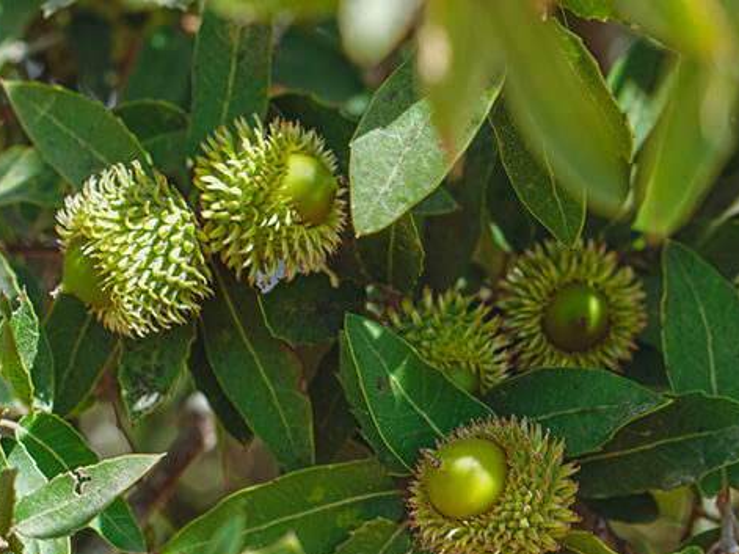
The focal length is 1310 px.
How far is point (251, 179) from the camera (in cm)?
22.9
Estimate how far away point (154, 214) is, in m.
0.232
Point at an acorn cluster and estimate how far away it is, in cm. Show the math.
Position in the image: (170, 239)
Edges: (63, 277), (333, 176)
Size in pixels = √((333 − 63)² + (277 − 176)²) = 288 px
Actual size ≈ 5.1 cm
Distance = focal length × actual size / size in pixels = 1310 × 5.1 / 288 = 23.2 cm
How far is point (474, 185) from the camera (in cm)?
28.0
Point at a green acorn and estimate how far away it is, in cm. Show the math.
Position in the image: (132, 250)
Edges: (99, 173), (165, 327)
Size in pixels = √((165 − 99)² + (327 − 173)²) = 168 px
Actual size ≈ 2.9 cm
Distance = focal length × actual size / size in pixels = 1310 × 2.9 / 168 = 22.6 cm
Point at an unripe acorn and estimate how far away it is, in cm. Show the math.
Position in the image: (493, 498)
Edges: (421, 542), (562, 455)
Size in pixels = √((562 − 421)² + (542 − 455)²) = 166 px
Actual size ≈ 2.8 cm
Distance = focal length × actual size / size in pixels = 1310 × 2.8 / 166 = 22.1 cm
